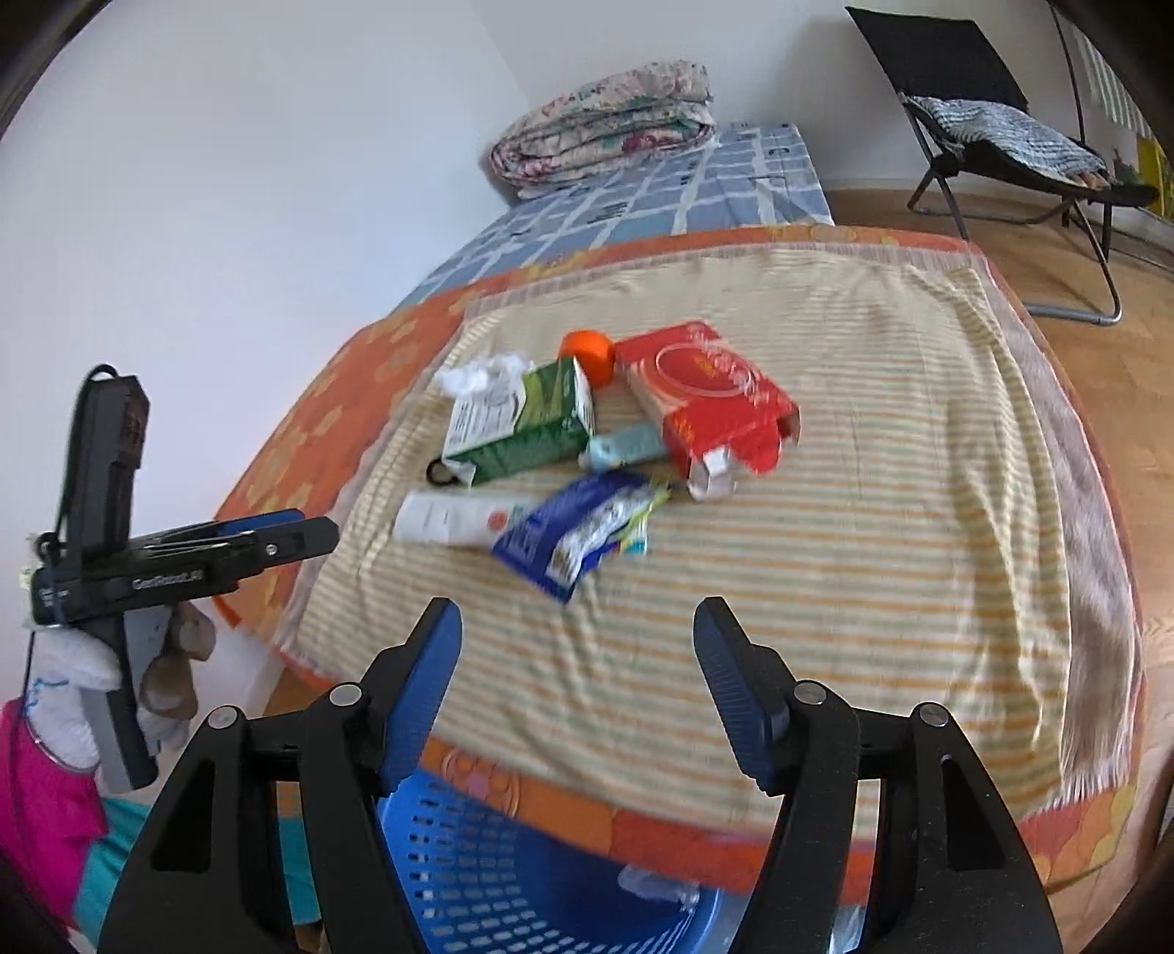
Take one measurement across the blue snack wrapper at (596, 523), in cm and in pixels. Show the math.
True size ≈ 9.6 cm
Endpoints: (521, 574), (657, 483)
Size in the image = sqrt((657 - 521)^2 + (574 - 483)^2) = 164 px
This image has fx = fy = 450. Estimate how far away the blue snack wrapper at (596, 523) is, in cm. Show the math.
Distance from the camera = focal length * true size / size in the image = 450 * 9.6 / 164 = 26.3 cm
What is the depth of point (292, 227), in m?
0.75
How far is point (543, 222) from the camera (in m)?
0.97
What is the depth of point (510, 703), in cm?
22.6
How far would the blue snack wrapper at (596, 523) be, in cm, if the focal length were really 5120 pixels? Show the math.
Distance from the camera = focal length * true size / size in the image = 5120 * 9.6 / 164 = 299.7 cm
